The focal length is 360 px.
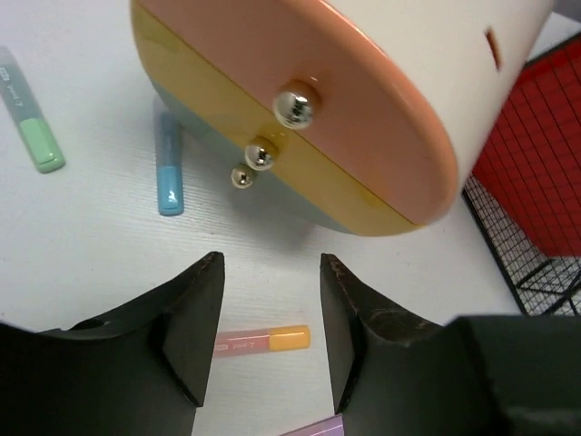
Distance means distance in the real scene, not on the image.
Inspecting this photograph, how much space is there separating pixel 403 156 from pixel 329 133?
1.61 inches

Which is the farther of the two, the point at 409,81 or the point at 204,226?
the point at 204,226

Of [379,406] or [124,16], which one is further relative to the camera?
[124,16]

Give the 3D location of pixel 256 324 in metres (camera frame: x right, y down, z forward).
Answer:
(-0.028, 0.106, 0.364)

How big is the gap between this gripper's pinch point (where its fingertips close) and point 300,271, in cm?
23.7

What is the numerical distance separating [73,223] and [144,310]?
0.965ft

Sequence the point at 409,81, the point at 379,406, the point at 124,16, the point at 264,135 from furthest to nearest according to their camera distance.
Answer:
the point at 124,16
the point at 264,135
the point at 409,81
the point at 379,406

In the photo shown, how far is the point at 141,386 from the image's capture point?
6.6 cm

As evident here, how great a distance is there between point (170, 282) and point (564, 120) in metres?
0.37

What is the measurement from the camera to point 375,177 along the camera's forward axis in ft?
0.67

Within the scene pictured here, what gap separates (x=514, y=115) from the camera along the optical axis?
34.7cm

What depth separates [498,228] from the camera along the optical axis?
0.46 meters

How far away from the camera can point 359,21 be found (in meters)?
0.13

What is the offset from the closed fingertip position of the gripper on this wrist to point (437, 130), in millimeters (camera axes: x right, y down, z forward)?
(71, -56, 2)

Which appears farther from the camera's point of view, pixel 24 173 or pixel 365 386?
pixel 24 173

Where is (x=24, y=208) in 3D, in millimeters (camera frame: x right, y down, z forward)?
(-235, -12, 320)

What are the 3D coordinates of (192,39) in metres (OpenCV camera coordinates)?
(-0.049, -0.097, 0.189)

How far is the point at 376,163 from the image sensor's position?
0.19 metres

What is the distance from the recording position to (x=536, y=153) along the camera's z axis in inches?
14.15

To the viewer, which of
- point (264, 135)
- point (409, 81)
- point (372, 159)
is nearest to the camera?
point (409, 81)

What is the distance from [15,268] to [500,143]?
1.622ft

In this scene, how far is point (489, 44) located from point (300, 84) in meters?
0.09

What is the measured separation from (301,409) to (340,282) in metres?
0.32

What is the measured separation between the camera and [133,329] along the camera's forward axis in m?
0.07

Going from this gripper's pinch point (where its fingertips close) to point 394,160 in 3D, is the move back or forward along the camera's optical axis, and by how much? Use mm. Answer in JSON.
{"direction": "forward", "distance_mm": 30}

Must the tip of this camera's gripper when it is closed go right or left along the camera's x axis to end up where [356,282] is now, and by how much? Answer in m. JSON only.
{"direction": "right", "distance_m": 0.027}

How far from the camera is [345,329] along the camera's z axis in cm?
8.6
